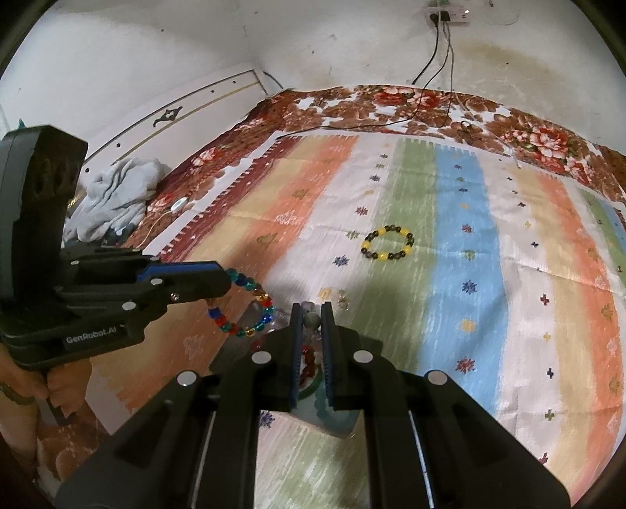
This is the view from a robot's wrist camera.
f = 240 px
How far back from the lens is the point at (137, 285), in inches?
Looks like 3.9 in.
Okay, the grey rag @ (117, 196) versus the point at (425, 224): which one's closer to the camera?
The point at (425, 224) is the nearer one.
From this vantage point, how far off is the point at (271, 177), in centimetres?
I'd say 56.1 cm.
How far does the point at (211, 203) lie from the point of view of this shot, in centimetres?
The point at (211, 203) sits about 52.8 cm away.
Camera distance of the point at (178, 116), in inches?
It's about 29.3 in away.
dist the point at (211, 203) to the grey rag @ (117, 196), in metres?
Close to 0.295 m.
